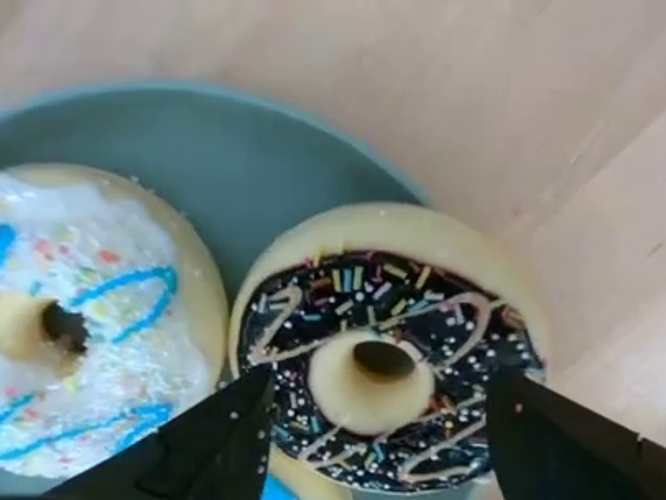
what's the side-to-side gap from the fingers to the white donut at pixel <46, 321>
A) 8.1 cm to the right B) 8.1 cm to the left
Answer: B)
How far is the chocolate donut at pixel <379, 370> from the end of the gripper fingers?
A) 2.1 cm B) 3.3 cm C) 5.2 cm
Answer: A)
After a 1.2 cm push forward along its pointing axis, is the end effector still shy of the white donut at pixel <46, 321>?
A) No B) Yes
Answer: B)
